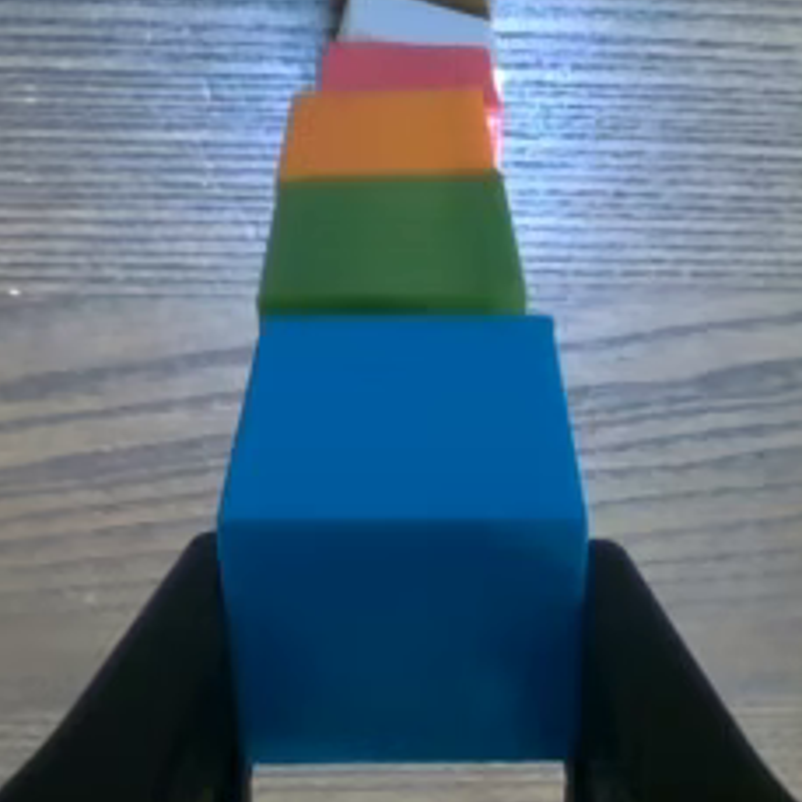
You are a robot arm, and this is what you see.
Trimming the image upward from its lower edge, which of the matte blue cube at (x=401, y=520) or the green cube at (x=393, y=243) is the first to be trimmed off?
The matte blue cube
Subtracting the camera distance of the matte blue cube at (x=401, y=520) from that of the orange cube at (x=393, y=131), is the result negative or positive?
Positive
